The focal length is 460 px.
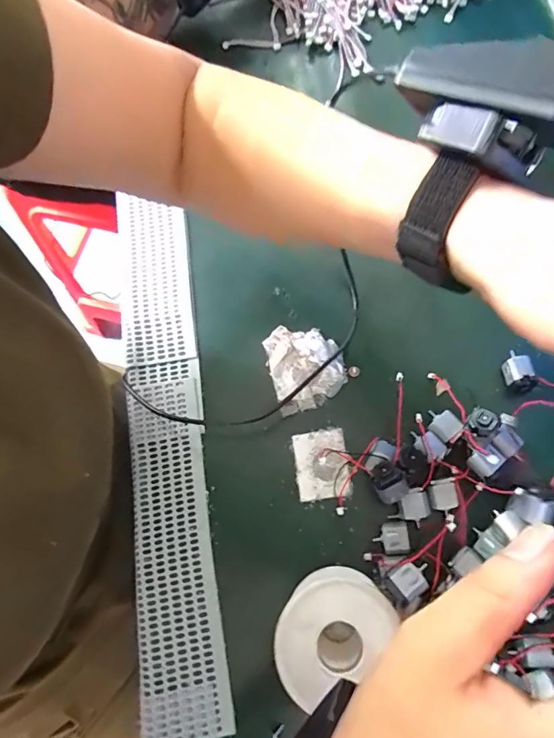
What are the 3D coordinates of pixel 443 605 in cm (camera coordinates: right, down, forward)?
(4.9, 6.9, 12.8)

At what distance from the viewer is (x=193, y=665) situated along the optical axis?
279 mm

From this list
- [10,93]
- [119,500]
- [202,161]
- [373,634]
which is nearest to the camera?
[10,93]

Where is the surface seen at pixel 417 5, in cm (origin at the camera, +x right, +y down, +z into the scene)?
(13.6, -34.8, 44.3)

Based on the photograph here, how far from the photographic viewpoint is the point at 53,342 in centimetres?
23.6

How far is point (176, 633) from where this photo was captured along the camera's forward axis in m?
0.29

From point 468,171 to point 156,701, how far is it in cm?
32.8

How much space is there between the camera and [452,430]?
0.29m

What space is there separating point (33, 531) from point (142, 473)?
0.12m

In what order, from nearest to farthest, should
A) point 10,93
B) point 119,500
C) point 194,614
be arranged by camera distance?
point 10,93, point 194,614, point 119,500

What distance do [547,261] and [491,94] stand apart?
0.209 feet

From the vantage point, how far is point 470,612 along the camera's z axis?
0.12m

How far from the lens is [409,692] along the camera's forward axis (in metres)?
0.11

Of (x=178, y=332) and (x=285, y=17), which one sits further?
(x=285, y=17)

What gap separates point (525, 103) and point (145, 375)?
0.28 m

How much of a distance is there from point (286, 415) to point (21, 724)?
0.941 feet

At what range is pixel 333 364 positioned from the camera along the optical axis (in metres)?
0.33

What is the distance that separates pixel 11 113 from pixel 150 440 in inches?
8.05

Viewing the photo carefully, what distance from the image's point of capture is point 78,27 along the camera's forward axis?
0.775ft

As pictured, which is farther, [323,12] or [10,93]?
[323,12]

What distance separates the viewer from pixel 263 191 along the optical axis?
24.9cm

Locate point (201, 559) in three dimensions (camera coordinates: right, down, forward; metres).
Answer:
(-0.050, 0.126, 0.301)
